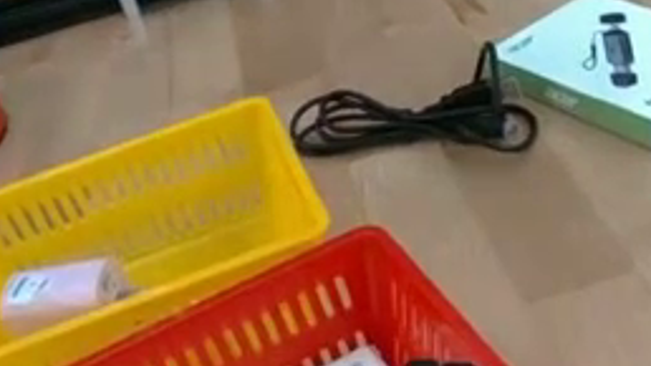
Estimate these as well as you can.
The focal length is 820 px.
Any idea how far the point at 367,344 is from the point at 142,314 (centimetres)? Answer in a sentence.
Answer:
That's roughly 8 centimeters.
Any idea how far the point at 339,51 is from the point at 432,69 (centimetres)? Answer in a sentence.
Answer:
That's roughly 7 centimeters.
Any idea how far the point at 175,99 is from the point at 129,339 (centimetres)? Answer in a sentence.
Answer:
That's roughly 27 centimeters.
